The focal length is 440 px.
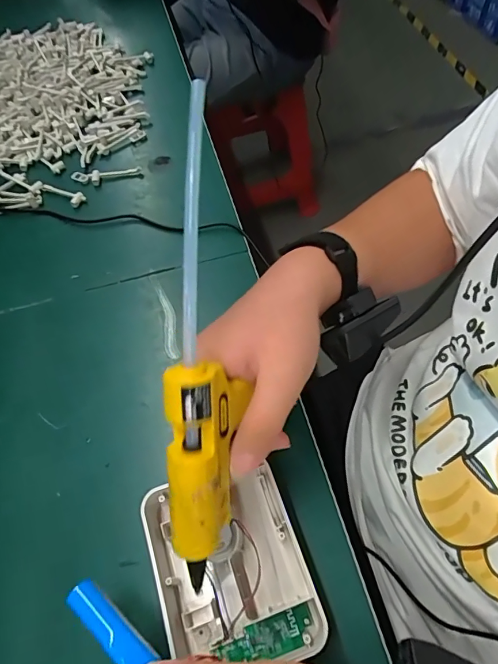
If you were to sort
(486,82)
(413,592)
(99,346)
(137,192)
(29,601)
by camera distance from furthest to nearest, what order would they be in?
(486,82), (137,192), (99,346), (413,592), (29,601)

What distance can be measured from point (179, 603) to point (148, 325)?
0.246 m

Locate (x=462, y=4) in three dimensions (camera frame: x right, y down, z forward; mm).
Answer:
(1042, -1599, 2096)

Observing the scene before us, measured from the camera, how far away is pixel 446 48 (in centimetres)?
197.4

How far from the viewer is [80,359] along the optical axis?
1.434 feet

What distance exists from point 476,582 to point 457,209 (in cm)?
28.7

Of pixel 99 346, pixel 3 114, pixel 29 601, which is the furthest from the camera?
pixel 3 114

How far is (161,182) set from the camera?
564mm

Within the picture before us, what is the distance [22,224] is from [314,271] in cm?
40.7

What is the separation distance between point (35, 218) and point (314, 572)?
1.625 feet

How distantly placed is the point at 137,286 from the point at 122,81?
1.313 ft

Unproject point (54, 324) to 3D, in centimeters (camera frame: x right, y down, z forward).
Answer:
(-20.7, -0.8, 45.9)

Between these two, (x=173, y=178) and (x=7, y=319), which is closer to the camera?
(x=7, y=319)

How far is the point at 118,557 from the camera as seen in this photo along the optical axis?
13.87 inches

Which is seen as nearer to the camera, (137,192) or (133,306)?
(133,306)

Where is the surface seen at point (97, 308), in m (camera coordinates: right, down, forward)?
(-0.163, -0.025, 0.465)

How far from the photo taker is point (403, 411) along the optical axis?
414mm

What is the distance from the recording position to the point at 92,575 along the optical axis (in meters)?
0.348

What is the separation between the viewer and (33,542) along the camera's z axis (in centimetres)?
35.7

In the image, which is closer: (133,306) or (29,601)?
(29,601)

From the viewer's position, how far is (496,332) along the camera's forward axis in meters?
0.297

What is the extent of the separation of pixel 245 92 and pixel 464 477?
96.3 centimetres

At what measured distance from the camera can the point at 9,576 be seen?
345 millimetres
